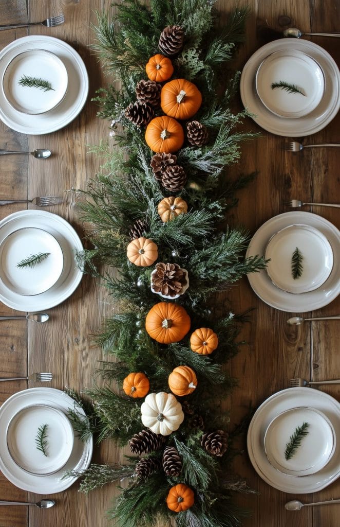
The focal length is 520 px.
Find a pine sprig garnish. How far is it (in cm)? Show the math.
Location: (296, 440)
Edge pixels: (285, 459), (306, 422)
Size in the image = sqrt((306 - 285)^2 + (459 - 422)^2) = 43 px
Physical size: about 12.0 cm
Distance = focal length * physical size / size in the image = 520 * 12.0 / 43 = 145.1 cm
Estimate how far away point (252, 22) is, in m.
1.566
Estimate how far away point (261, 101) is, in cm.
150.5
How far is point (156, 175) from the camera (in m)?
1.340
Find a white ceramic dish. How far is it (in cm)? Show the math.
Location: (307, 251)
Edge pixels: (291, 225), (306, 292)
Size in the image = sqrt((306 - 291)^2 + (292 - 225)^2) = 69 px
Physical size: about 20.0 cm
Distance = focal length * physical size / size in the image = 520 * 20.0 / 69 = 150.7 cm
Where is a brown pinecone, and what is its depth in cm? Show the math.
Location: (146, 442)
Edge pixels: (130, 445), (164, 438)
Size in the image = sqrt((164 - 130)^2 + (445 - 438)^2) = 35 px
Physical size: about 8.7 cm
Distance = focal length * physical size / size in the image = 520 * 8.7 / 35 = 129.3 cm
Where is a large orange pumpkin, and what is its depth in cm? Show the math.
Location: (167, 322)
Edge pixels: (145, 321), (189, 324)
Size in the image = sqrt((189 - 145)^2 + (324 - 321)^2) = 44 px
Physical size: about 11.0 cm
Distance = focal length * physical size / size in the image = 520 * 11.0 / 44 = 130.0 cm
